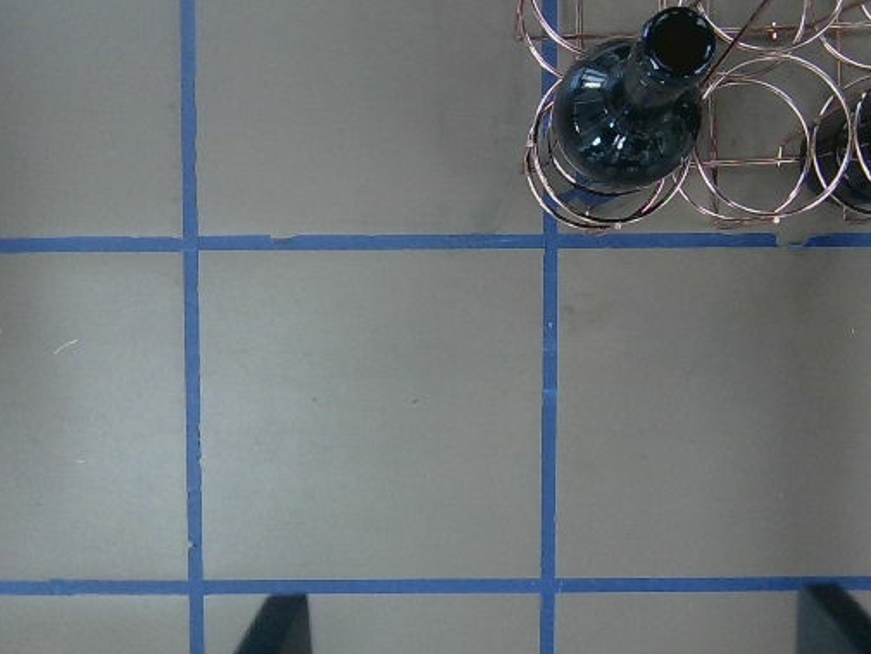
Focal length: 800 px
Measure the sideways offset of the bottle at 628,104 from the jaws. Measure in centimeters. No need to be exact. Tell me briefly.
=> 5 cm right.
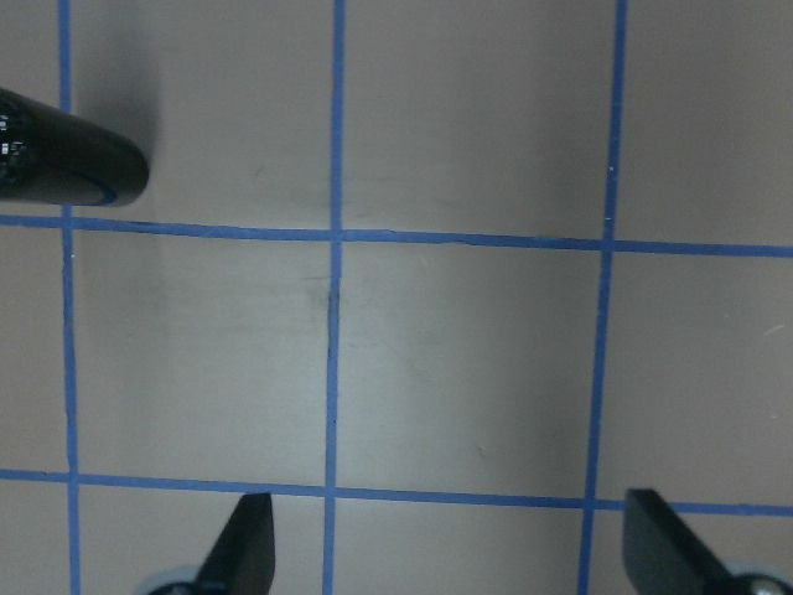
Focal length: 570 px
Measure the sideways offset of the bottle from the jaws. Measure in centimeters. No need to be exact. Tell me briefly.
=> 24 cm left.
